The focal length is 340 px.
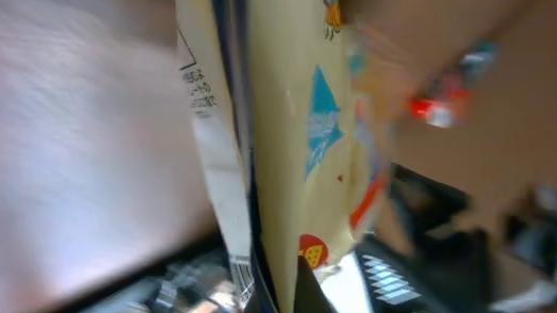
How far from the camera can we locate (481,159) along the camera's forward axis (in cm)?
81.4

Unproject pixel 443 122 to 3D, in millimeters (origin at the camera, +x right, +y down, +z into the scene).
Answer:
(359, -75, 731)

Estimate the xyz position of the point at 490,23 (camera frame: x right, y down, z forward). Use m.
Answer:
(0.343, -0.214, 0.534)

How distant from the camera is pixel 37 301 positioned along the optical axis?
0.939 ft

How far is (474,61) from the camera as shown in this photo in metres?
0.681

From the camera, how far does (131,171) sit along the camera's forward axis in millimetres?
213

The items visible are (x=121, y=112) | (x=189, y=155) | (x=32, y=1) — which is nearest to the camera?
(x=32, y=1)

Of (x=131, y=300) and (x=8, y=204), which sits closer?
(x=8, y=204)

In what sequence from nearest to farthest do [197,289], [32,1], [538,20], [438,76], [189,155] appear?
[32,1] → [189,155] → [197,289] → [438,76] → [538,20]

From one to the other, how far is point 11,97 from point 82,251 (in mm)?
175

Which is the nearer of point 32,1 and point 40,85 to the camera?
point 32,1

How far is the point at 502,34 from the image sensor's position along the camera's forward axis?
72.4cm

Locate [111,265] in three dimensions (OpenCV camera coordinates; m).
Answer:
(-0.157, 0.103, 0.328)

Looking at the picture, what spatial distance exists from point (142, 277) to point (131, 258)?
3.04 inches

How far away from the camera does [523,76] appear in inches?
29.29

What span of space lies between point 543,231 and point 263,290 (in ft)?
0.716

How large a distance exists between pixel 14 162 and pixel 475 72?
77.4cm

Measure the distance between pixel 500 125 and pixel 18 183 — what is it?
0.898 m

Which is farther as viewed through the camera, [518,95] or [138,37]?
[518,95]

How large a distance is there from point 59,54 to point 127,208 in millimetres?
153

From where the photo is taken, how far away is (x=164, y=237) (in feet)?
1.189

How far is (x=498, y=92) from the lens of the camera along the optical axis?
0.773 m

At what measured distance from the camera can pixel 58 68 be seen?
0.124 meters
